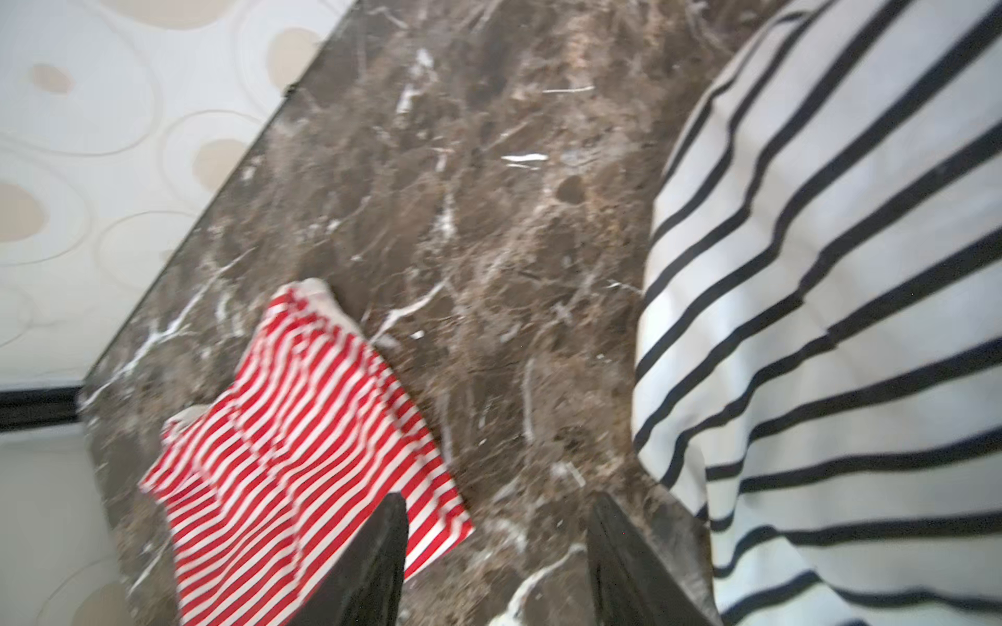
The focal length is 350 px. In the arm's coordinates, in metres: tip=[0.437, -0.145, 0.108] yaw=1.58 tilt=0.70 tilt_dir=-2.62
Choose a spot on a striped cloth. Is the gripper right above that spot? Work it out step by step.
Striped cloth: pixel (269, 477)
Going straight down, the gripper lands at: (565, 441)
Error right in the picture ≈ -0.203 m
Error up in the picture ≈ -0.033 m
Picture right, in the arm's axes = (cos(yaw), sin(yaw)) = (cos(1.58), sin(1.58)) = (-0.009, 1.000)
Picture up, in the arm's axes = (-sin(yaw), cos(yaw)) = (-1.000, -0.009)
Move = error right × picture right + error up × picture up = -0.203 × (-0.009, 1.000) + (-0.033) × (-1.000, -0.009) = (0.035, -0.203) m
New position = tip + move = (0.437, -0.145) + (0.035, -0.203) = (0.472, -0.348) m
Length of the move = √(0.035² + (-0.203)²) = 0.206 m
Lined up (within 0.02 m)? 0.206 ≥ 0.02, so no
